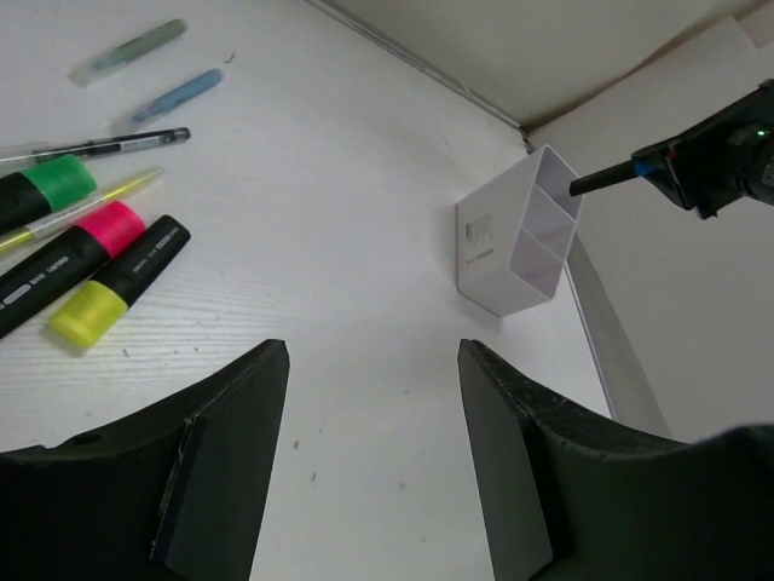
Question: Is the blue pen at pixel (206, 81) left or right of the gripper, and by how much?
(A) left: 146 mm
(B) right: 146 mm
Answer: (A)

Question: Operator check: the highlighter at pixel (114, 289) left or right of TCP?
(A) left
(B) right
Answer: (A)

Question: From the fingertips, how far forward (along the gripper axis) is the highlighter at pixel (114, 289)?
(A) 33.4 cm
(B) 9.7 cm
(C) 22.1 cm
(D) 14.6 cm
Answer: (B)

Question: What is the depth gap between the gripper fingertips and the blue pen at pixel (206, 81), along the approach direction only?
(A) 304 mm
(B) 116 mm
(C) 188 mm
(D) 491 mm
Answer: (A)

